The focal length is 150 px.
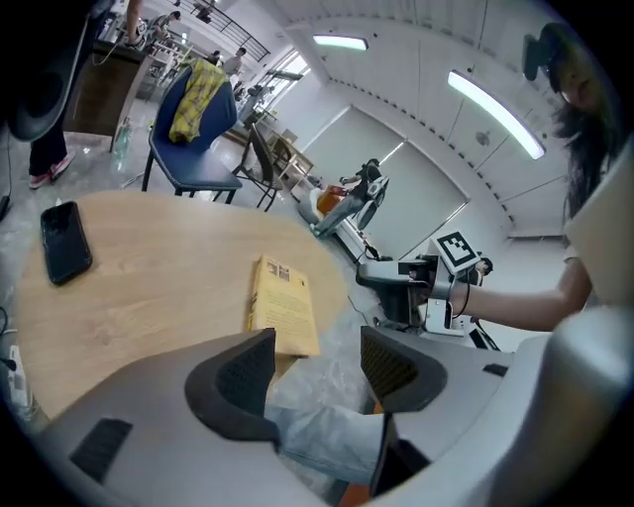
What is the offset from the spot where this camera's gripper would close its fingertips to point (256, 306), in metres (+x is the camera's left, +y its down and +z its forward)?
(0.128, 0.045, 0.160)

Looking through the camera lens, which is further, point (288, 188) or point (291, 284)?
point (288, 188)

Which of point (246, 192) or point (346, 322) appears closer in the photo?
point (346, 322)

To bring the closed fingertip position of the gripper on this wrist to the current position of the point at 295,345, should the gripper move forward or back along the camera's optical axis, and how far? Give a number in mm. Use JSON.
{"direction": "forward", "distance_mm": 164}

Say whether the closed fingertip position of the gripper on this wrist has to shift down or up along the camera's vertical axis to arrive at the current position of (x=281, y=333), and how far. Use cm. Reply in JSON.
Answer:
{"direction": "down", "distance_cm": 9.8}

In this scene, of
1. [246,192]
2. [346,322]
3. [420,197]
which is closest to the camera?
[346,322]

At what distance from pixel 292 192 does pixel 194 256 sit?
112.01 inches

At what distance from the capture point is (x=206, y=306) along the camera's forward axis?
0.22m

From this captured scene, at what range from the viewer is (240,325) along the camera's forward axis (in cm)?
24.5

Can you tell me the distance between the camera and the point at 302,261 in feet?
1.83

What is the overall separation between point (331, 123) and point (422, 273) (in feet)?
13.91

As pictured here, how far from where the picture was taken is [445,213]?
7.126 feet

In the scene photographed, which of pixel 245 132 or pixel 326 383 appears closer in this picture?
pixel 326 383

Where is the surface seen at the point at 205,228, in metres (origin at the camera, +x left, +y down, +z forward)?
(0.277, -0.068, 0.316)

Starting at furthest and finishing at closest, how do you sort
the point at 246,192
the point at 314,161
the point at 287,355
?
the point at 314,161, the point at 246,192, the point at 287,355

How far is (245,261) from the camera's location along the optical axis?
0.35 m

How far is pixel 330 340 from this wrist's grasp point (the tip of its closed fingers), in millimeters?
1115

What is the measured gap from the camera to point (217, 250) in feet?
1.01

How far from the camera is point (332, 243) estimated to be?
2.67 m

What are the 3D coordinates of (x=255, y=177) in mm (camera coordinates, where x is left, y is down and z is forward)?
(475, -595, 1011)

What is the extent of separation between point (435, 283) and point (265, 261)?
352mm

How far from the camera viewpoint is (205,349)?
5.0 centimetres

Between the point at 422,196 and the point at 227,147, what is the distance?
3698mm

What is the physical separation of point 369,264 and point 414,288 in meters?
0.08

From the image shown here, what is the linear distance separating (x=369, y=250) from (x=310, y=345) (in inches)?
104.93

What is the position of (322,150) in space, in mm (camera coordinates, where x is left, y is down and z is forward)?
(-113, -2504, 3091)

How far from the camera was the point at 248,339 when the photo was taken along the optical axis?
0.07 m
